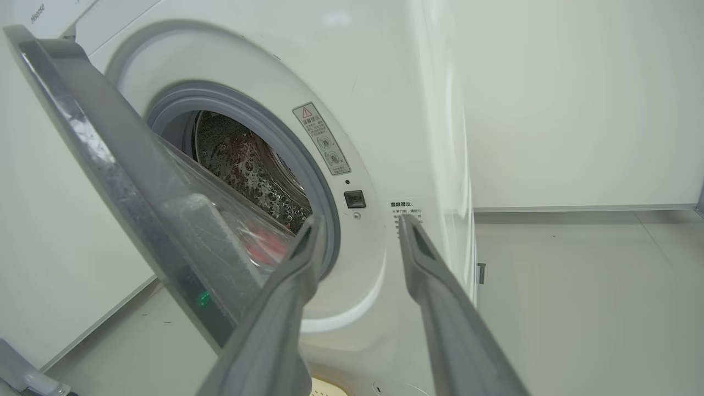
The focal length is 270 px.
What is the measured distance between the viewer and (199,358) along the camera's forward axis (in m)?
0.701

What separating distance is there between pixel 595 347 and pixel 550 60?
2.023 feet

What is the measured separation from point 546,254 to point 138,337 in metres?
1.298

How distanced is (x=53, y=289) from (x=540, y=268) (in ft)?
4.464

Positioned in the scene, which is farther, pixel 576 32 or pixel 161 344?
pixel 161 344

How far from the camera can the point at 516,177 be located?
749mm

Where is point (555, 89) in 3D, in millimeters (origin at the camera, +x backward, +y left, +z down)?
(-607, -480, -301)

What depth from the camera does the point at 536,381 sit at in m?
0.468

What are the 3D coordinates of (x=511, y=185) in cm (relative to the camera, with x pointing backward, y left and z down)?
(-76.5, -46.6, -9.5)

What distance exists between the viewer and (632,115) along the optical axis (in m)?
0.568

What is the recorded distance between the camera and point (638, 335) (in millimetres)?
488

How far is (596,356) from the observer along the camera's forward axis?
481 mm

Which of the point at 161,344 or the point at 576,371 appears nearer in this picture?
the point at 576,371

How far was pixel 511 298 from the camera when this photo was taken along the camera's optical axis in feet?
2.128

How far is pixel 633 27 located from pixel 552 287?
582 mm

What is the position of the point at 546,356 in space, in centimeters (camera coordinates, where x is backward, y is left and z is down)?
(-50.9, -38.5, 27.3)

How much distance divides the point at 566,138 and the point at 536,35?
0.835 feet

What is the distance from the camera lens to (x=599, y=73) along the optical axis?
0.558m

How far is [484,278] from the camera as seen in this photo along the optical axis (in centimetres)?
72.6

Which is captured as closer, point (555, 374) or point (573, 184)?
point (555, 374)

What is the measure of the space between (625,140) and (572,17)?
1.005ft
